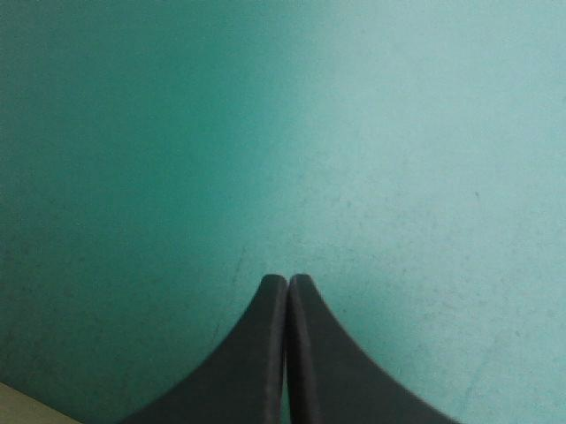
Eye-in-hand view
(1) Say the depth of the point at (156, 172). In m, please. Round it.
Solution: 0.34 meters
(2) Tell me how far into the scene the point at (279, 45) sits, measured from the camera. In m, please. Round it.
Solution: 0.35 meters
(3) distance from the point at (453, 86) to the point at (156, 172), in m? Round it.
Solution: 0.23 meters
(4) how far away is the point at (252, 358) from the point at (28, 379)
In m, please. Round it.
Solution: 0.32 meters
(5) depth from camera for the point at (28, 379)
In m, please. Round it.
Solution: 0.32 meters
